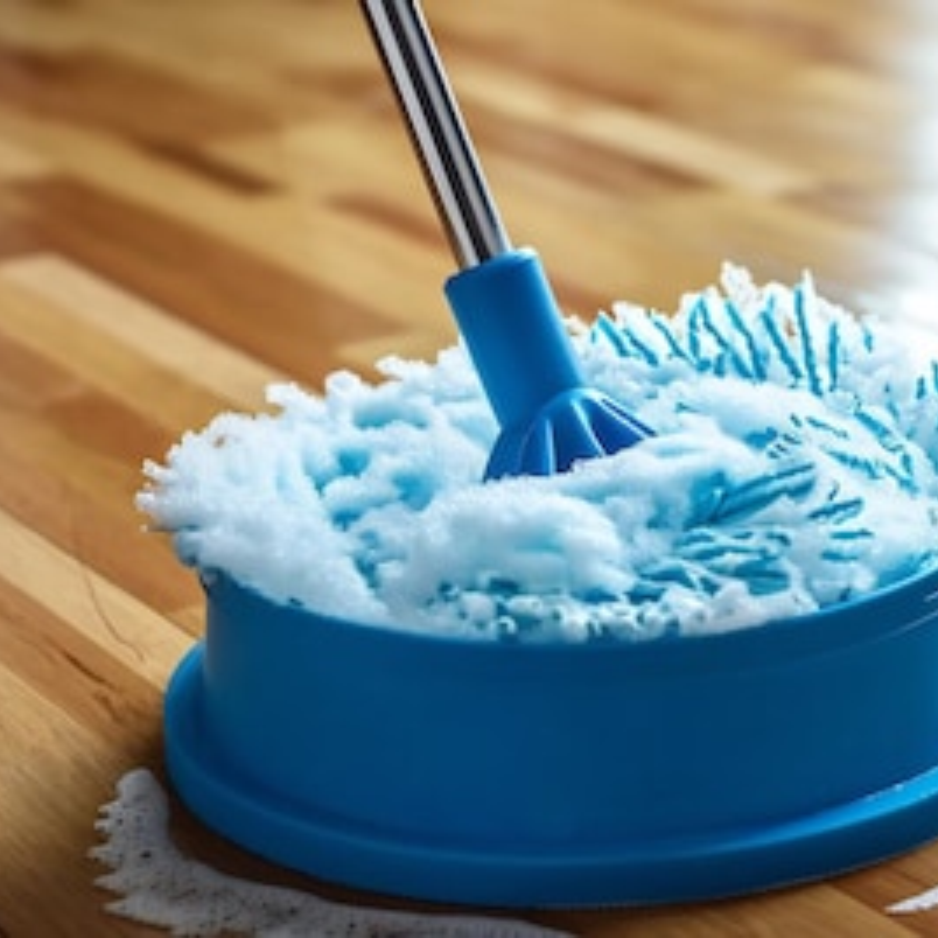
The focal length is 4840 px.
**At what distance from the camera does the mop head appear (meters)? Just the number.**
1.72

